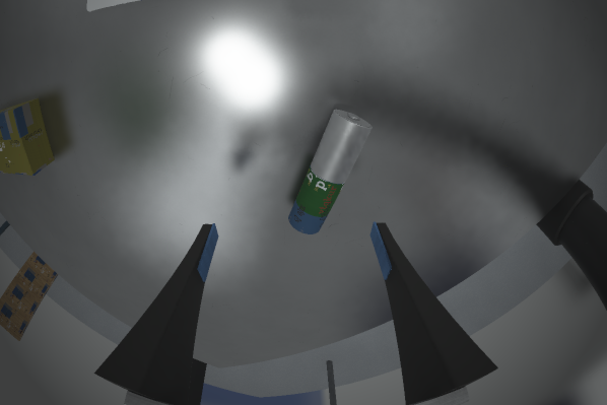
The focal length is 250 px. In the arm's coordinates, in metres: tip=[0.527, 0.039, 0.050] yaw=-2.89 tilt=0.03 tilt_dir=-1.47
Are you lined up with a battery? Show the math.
Battery: pixel (329, 171)
Spot straight below the gripper: (293, 191)
Gap right in the image: about 0.018 m
Gap up in the image: about 0.026 m
Image right, in the arm's axes = (cos(yaw), sin(yaw)) = (cos(-2.89), sin(-2.89)) = (-0.969, -0.249)
Image up, in the arm's axes = (-sin(yaw), cos(yaw)) = (0.249, -0.969)
Move = gap right * image right + gap up * image up = 0.018 * (-0.969, -0.249) + 0.026 * (0.249, -0.969) = (-0.011, -0.030) m
Target = tip + move = (0.527, 0.039) + (-0.011, -0.030) = (0.516, 0.009) m
Length of the move = sqrt((-0.011)^2 + (-0.030)^2) = 0.032 m
Lined up (within 0.02 m)? 0.032 >= 0.02, so no
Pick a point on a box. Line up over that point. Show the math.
Box: pixel (28, 139)
Spot straight below the gripper: (293, 191)
Gap right in the image: about -0.196 m
Gap up in the image: about 0.052 m
Image right, in the arm's axes = (cos(yaw), sin(yaw)) = (cos(-2.89), sin(-2.89)) = (-0.969, -0.249)
Image up, in the arm's axes = (-sin(yaw), cos(yaw)) = (0.249, -0.969)
Move = gap right * image right + gap up * image up = -0.196 * (-0.969, -0.249) + 0.052 * (0.249, -0.969) = (0.203, -0.002) m
Target = tip + move = (0.527, 0.039) + (0.203, -0.002) = (0.730, 0.037) m
Length of the move = sqrt(0.203^2 + (-0.002)^2) = 0.203 m
Lined up to begin with (within 0.02 m)? 0.203 >= 0.02, so no
